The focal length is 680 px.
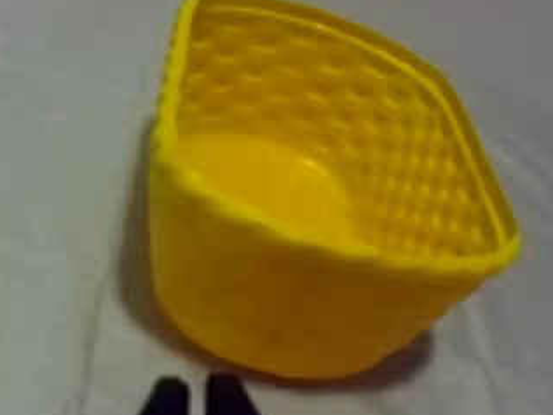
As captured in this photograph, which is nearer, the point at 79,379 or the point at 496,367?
the point at 79,379

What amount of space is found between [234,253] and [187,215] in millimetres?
24

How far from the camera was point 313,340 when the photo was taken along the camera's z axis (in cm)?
30.3

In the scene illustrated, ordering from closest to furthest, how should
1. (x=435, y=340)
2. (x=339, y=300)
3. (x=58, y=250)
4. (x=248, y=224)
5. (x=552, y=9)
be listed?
(x=248, y=224), (x=339, y=300), (x=58, y=250), (x=435, y=340), (x=552, y=9)

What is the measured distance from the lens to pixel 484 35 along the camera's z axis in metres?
0.68

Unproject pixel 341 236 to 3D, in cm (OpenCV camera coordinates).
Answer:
(4.1, 1.8, 43.5)

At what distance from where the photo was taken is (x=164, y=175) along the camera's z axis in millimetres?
267

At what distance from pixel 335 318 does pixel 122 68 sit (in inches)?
11.22

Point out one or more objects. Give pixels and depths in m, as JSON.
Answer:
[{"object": "basket", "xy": [318, 251], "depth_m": 0.258}]

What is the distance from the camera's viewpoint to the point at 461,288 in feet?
0.96

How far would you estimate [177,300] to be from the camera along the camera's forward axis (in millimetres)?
312

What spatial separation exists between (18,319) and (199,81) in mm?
196

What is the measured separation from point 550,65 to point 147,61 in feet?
1.47

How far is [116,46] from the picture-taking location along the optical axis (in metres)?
0.51

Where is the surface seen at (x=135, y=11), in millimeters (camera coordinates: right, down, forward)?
(-120, -170, 560)

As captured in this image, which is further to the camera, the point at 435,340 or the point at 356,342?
the point at 435,340

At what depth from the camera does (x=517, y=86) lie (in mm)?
711

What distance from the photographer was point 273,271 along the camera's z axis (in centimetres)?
27.0
